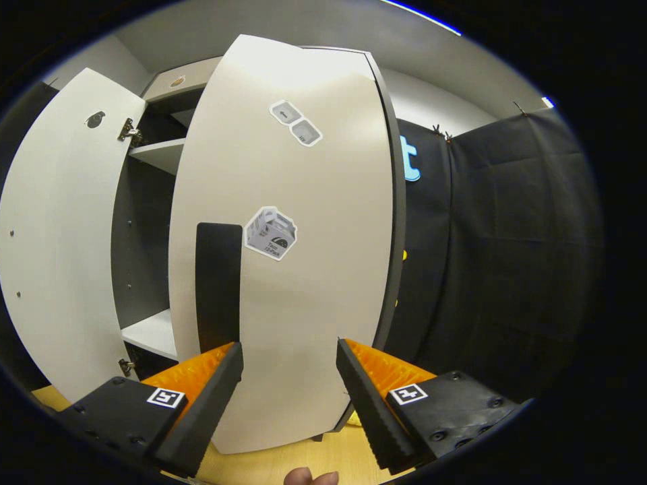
Seen from the camera, the point at (176, 323) lies at a depth of 215 mm.
Comparing how far the point at (140, 283) and the point at (356, 333) are from the camera, the nearer is the point at (356, 333).
In this photo, of the point at (412, 213) and the point at (105, 245), the more distant one is the point at (412, 213).
